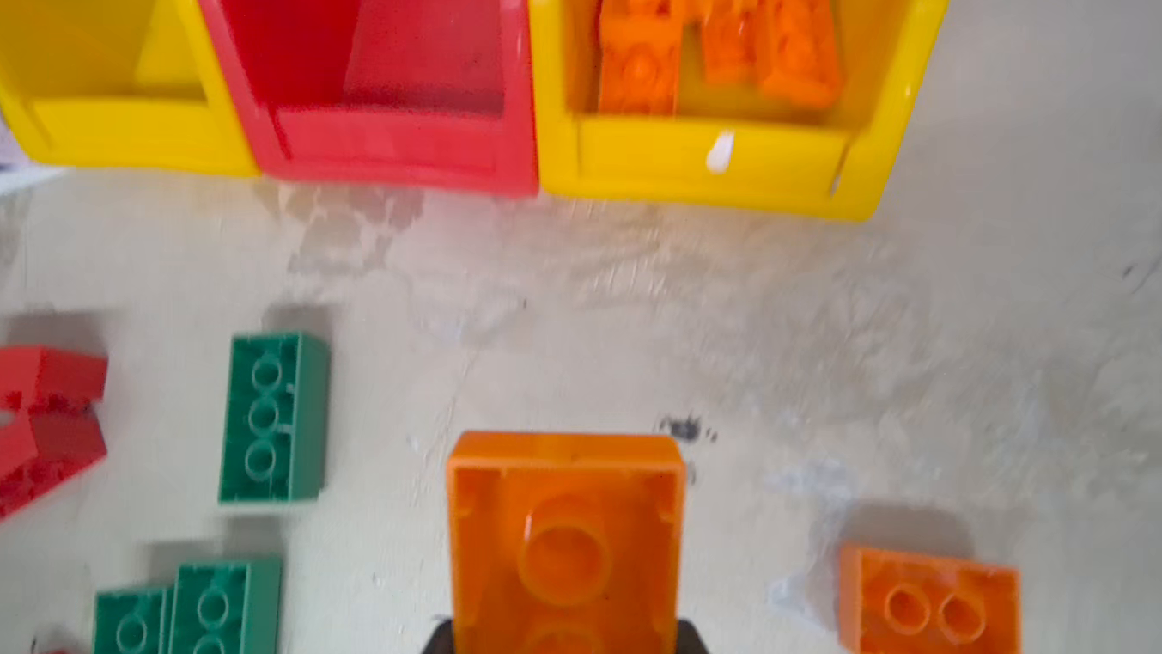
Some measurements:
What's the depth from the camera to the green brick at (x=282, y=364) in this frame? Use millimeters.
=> 236 millimeters
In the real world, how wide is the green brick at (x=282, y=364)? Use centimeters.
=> 4 centimeters
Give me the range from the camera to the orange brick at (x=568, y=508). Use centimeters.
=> 7 centimeters
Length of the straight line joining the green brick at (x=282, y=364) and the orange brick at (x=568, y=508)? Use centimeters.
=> 20 centimeters
